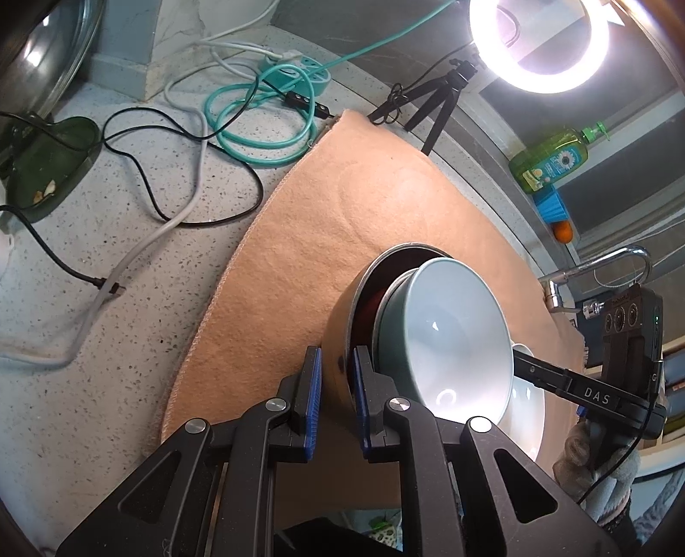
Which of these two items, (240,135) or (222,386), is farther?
(240,135)

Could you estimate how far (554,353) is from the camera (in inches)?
16.66

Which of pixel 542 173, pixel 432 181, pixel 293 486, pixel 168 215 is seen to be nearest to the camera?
pixel 293 486

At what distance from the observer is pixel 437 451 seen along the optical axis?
56 mm

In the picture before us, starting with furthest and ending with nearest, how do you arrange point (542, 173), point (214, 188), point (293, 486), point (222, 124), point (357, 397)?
point (542, 173)
point (222, 124)
point (214, 188)
point (293, 486)
point (357, 397)

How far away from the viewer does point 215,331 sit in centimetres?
14.5

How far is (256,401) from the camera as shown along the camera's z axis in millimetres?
148

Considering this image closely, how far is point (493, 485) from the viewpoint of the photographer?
0.041 meters

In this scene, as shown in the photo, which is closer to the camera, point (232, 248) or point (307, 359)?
point (307, 359)

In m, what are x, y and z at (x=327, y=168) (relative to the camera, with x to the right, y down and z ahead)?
(-0.014, -0.107, 0.239)

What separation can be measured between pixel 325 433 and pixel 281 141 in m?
0.295

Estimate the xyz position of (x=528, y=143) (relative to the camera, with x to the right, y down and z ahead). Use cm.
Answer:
(45.2, -32.9, 46.0)

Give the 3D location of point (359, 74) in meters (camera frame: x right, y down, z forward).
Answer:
(0.032, -0.369, 0.371)

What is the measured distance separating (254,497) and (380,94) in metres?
0.533

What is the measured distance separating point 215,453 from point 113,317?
15.1 cm

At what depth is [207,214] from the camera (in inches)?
7.89

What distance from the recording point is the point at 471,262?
1.044 feet

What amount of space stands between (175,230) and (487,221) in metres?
0.446

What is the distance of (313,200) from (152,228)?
14.1 centimetres

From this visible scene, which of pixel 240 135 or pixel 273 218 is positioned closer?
pixel 273 218

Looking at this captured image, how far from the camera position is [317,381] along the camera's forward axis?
9.4cm

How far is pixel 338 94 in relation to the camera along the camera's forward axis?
373 millimetres

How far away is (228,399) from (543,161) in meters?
0.646
